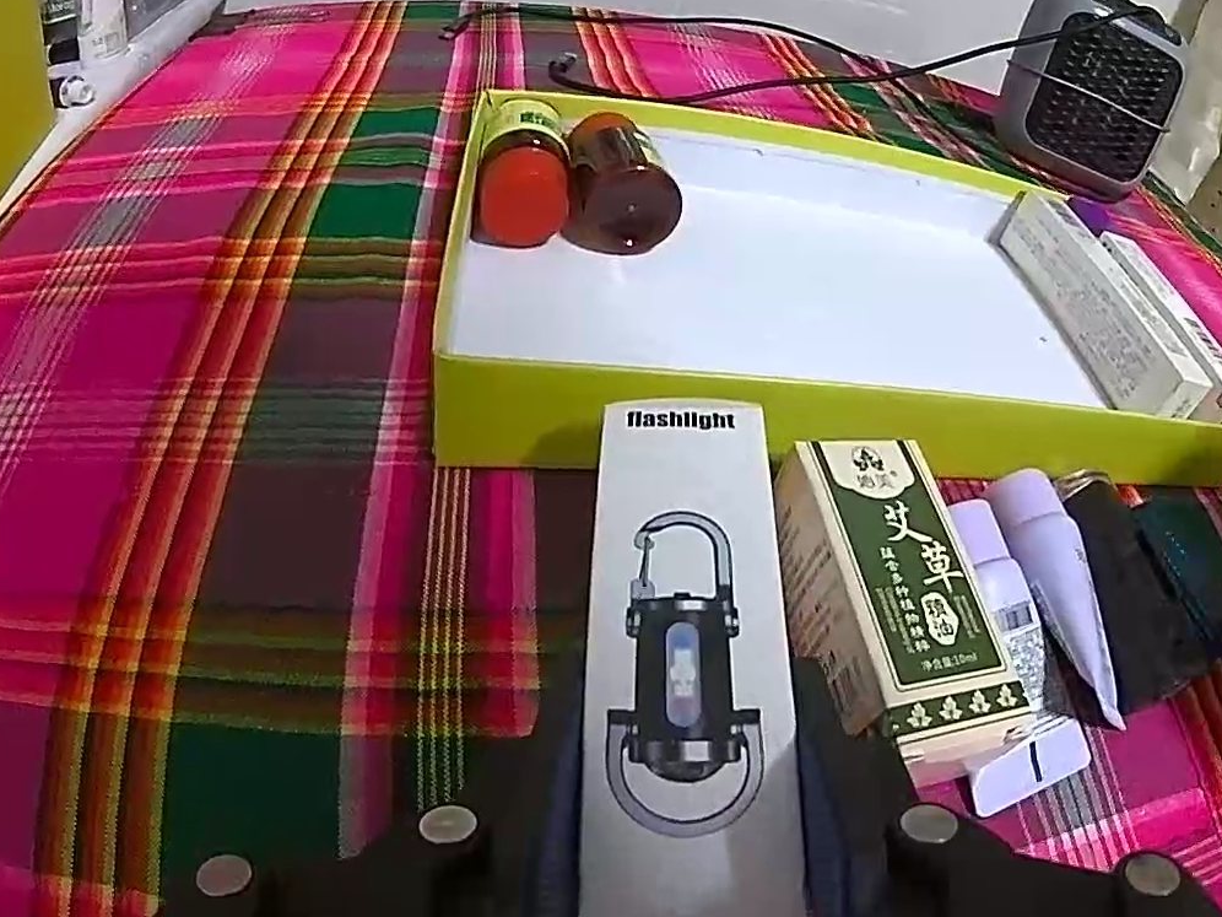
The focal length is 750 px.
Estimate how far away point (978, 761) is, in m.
0.13
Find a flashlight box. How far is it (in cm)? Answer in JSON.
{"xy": [692, 836], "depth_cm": 9.0}
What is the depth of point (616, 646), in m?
0.11
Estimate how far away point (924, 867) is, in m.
0.07
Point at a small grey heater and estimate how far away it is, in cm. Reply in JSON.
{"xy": [1087, 100], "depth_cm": 38.0}
